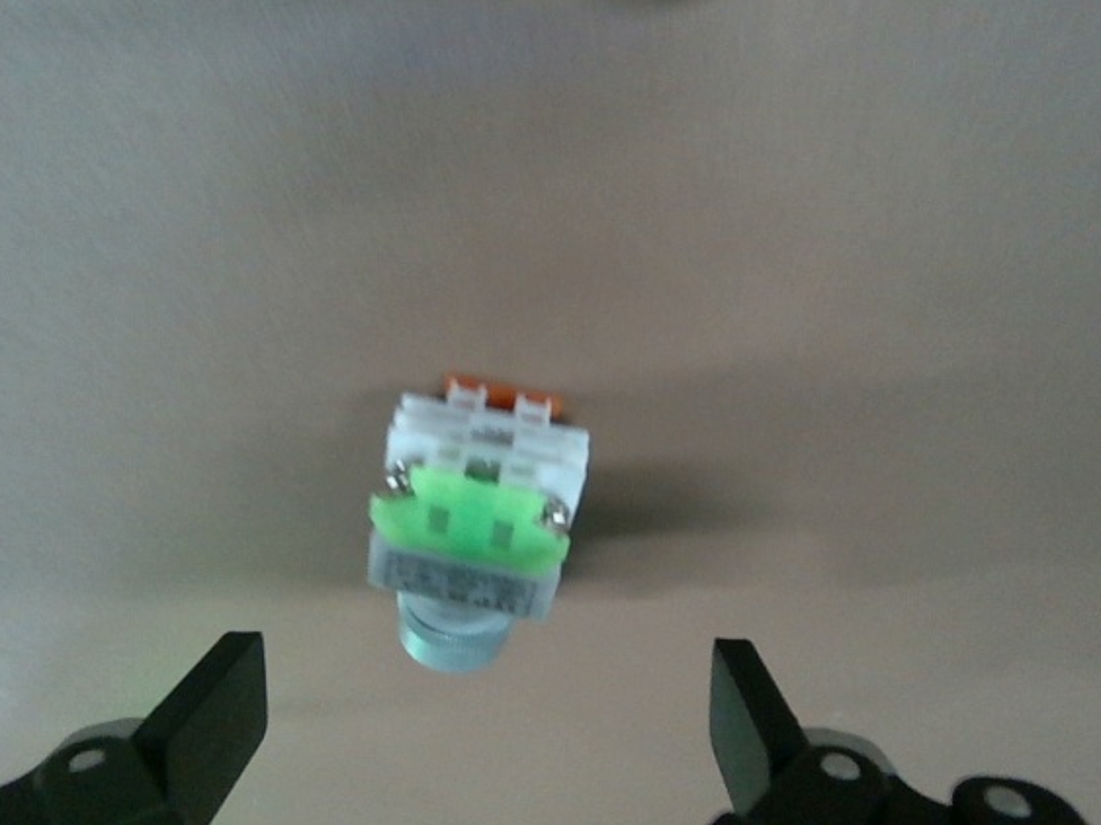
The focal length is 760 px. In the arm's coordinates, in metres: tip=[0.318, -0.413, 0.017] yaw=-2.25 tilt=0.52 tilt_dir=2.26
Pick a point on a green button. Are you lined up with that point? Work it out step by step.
Green button: at (474, 528)
Spot straight below the gripper: (494, 661)
Offset right in the picture ≈ 0.000 m
Offset up in the picture ≈ 0.048 m
Picture right, in the arm's axes = (cos(yaw), sin(yaw)) = (cos(-2.25), sin(-2.25)) = (-0.628, -0.778)
Picture up, in the arm's axes = (-sin(yaw), cos(yaw)) = (0.778, -0.628)
Move = offset right · picture right + offset up · picture up = 0.000 · (-0.628, -0.778) + 0.048 · (0.778, -0.628) = (0.037, -0.030) m
New position = tip + move = (0.318, -0.413) + (0.037, -0.030) = (0.355, -0.443) m
Length of the move = √(0.037² + (-0.030)²) = 0.048 m
Lined up (within 0.02 m)? 0.048 ≥ 0.02, so no
